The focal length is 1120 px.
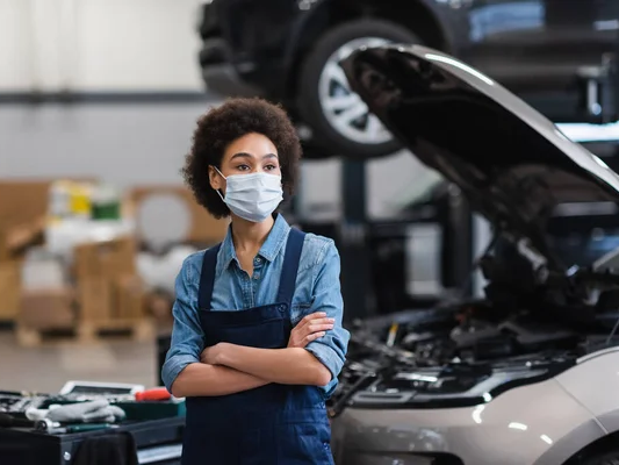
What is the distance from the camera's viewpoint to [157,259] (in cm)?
1048

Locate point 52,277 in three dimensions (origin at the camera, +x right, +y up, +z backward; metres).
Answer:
(-2.17, -0.38, -9.39)

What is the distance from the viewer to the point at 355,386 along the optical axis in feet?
12.0

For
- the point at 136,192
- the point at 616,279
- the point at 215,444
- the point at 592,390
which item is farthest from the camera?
the point at 136,192

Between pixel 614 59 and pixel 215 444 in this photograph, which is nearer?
pixel 215 444

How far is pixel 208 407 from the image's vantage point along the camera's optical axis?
2706mm

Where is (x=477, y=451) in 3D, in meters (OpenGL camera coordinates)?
(0.49, -0.64, -3.28)

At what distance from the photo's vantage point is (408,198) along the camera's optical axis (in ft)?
34.9

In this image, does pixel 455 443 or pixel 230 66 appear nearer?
pixel 455 443

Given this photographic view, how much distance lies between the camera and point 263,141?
2821 millimetres

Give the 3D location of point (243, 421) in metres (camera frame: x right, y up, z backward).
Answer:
(-0.16, -0.45, -2.67)

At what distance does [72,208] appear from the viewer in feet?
33.7

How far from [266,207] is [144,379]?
5.13 m

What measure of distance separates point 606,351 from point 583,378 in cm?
15

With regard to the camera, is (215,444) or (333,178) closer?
(215,444)

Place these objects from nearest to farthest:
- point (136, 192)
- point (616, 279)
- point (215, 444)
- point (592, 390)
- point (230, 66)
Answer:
point (215, 444), point (592, 390), point (616, 279), point (230, 66), point (136, 192)

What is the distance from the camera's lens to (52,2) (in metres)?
12.6

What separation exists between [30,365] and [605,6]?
473 centimetres

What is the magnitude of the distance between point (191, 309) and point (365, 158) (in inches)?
143

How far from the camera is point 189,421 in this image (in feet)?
8.96

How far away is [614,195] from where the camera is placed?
3.55 metres

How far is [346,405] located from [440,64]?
1.15m

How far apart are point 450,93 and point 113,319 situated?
19.9 ft
